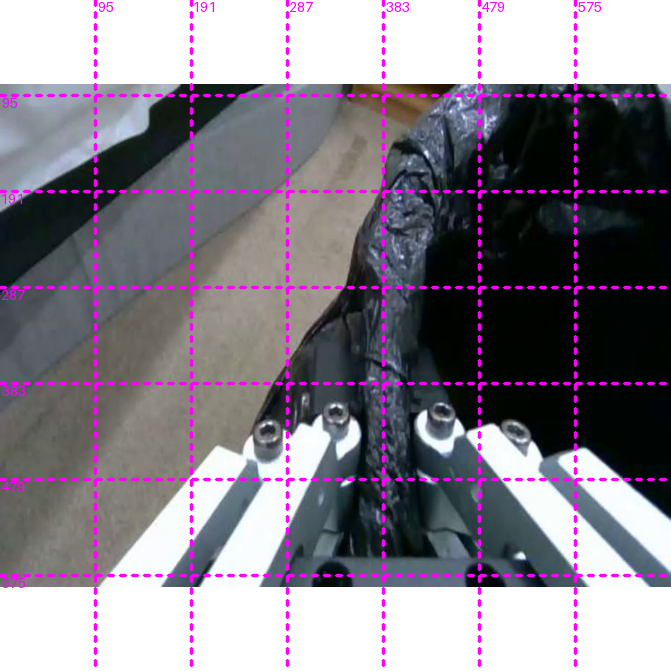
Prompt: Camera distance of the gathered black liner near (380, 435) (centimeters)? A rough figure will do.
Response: 9

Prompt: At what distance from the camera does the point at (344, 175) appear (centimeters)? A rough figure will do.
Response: 97

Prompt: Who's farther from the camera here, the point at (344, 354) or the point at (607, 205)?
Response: point at (607, 205)

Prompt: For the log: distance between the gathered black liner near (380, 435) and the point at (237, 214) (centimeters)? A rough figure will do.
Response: 74

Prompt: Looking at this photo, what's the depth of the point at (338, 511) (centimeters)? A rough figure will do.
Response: 9

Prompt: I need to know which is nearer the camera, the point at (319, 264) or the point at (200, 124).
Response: point at (200, 124)

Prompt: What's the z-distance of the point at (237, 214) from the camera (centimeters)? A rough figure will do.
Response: 76

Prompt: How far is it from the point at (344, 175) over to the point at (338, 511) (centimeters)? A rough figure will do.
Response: 96

